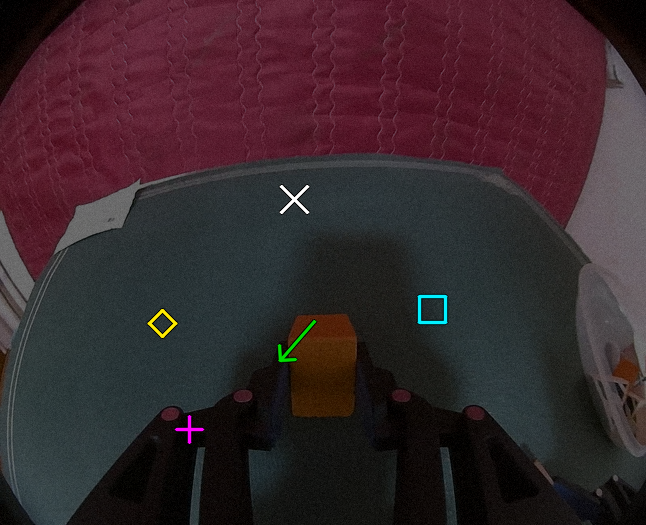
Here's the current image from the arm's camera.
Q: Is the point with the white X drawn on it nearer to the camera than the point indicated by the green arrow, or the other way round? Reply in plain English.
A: The point indicated by the green arrow is nearer the lens.
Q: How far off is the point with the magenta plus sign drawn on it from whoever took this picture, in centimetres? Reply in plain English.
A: Roughly 6.4 centimeters.
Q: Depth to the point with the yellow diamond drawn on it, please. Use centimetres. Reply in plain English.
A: Roughly 14.3 centimeters.
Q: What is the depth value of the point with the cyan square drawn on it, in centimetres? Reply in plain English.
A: Its depth is about 15.8 centimeters.
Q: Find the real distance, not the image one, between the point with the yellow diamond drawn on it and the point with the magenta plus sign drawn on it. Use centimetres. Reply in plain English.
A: ~10.4 centimeters
